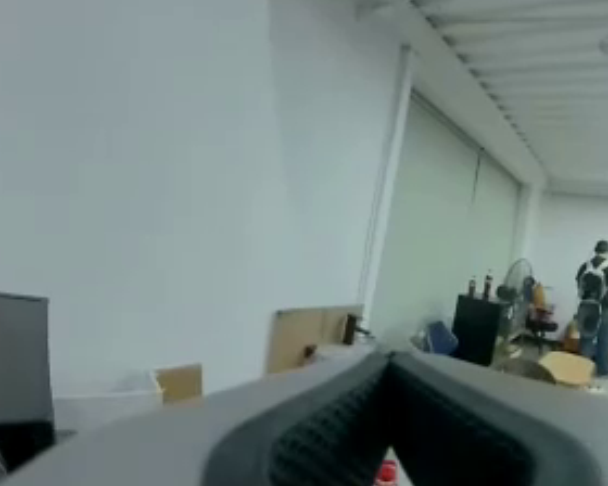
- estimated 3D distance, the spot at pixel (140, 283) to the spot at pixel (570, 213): 554cm
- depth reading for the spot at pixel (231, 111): 121cm
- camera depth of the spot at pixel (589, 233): 379cm
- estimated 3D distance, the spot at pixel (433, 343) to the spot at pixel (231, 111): 202cm
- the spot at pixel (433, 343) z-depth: 224cm
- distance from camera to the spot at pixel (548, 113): 230cm
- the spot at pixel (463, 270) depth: 313cm
